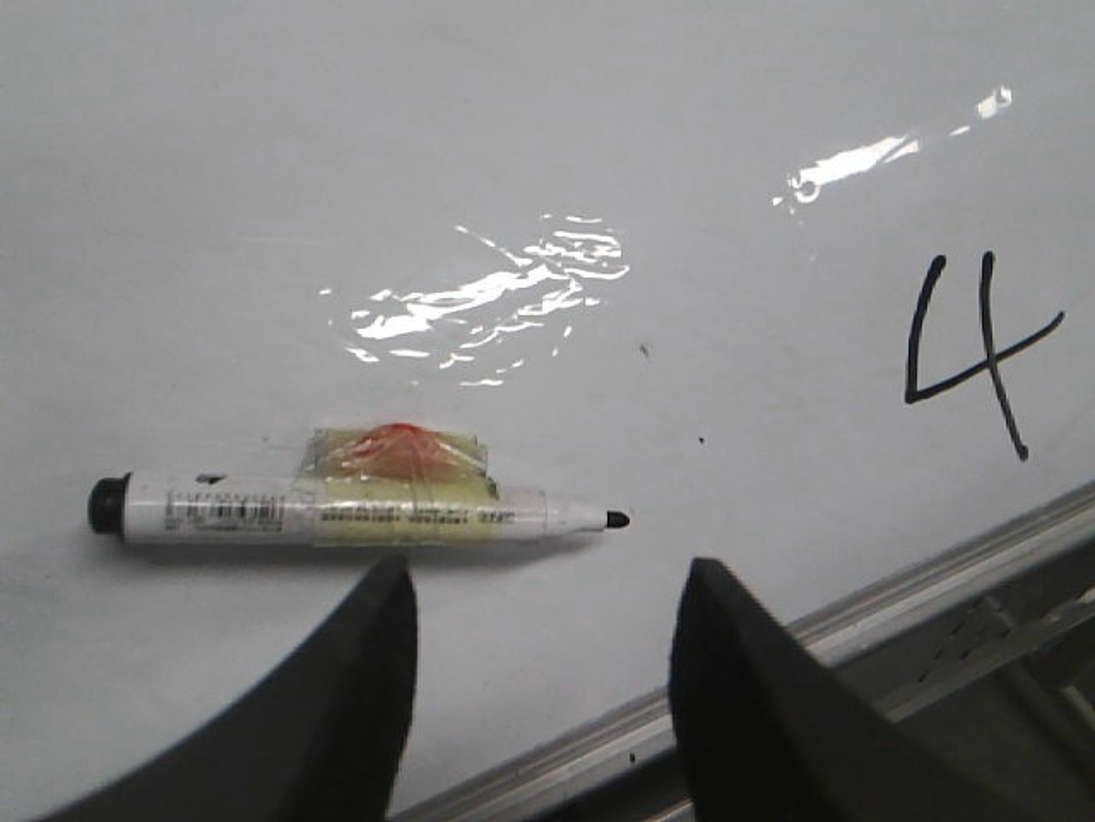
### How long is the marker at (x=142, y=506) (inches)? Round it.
5

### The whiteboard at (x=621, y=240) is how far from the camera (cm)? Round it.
24

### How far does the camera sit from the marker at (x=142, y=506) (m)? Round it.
0.19

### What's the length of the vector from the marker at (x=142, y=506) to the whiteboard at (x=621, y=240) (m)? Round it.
0.14

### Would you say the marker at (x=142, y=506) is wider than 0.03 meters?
no

